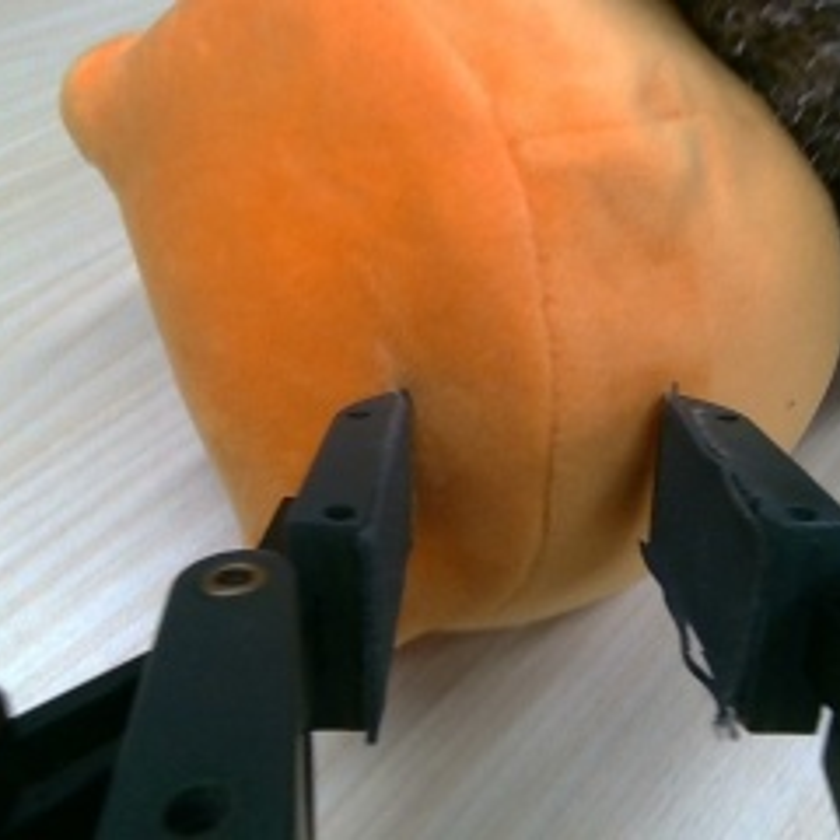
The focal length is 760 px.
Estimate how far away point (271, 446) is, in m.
0.113
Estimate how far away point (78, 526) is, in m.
0.165
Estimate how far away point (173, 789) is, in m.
0.047
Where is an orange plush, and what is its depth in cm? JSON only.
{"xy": [470, 201], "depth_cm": 10.6}
